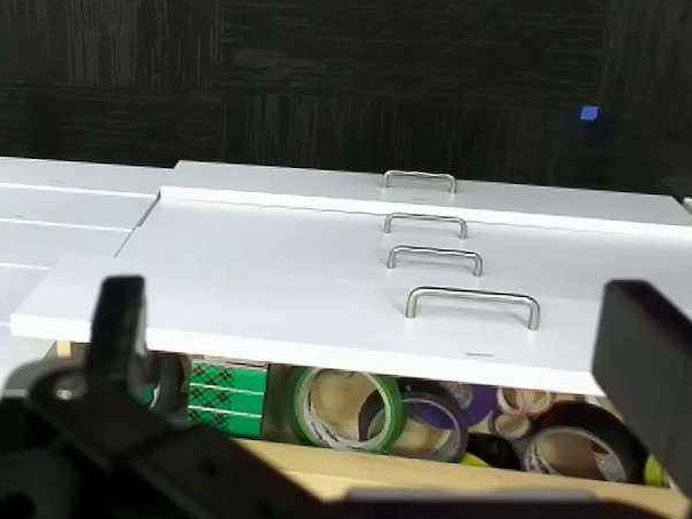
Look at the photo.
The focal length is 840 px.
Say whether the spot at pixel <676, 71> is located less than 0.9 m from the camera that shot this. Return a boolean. false
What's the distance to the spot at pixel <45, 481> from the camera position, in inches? approx. 4.3 in
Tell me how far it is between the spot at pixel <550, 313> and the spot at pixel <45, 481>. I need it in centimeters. approx. 69.9 cm
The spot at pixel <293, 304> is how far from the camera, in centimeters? approx. 75.1 cm
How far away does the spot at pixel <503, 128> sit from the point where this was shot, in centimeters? approx. 143.7 cm
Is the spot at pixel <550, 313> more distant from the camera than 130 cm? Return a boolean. false
